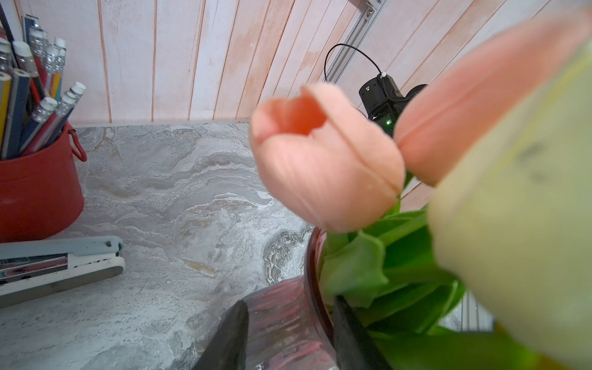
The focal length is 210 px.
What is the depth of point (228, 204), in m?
0.372
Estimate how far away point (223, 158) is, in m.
0.435
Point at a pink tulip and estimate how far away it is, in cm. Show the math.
Position in the image: (471, 95)
Edge pixels: (467, 54), (514, 105)
Size in pixels = √((514 − 467)² + (105 − 54)²) = 69 px
True size ≈ 1.7 cm
Distance from the camera = focal length × true size / size in pixels = 210 × 1.7 / 69 = 5.2 cm
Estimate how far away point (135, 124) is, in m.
0.381
